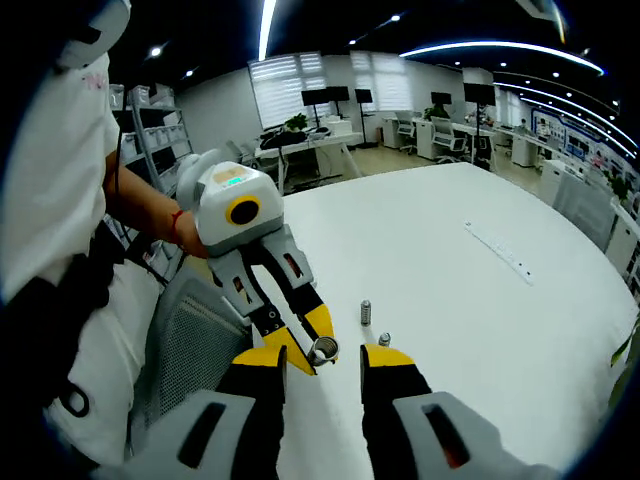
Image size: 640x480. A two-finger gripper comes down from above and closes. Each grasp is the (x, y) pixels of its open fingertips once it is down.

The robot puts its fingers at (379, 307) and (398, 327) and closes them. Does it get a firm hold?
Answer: No

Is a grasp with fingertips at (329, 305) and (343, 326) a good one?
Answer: No

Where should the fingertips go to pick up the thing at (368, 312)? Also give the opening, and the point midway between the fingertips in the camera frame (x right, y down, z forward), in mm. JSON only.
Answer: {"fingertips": [[349, 307], [382, 321]], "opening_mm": 60, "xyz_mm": [65, 105, 316]}

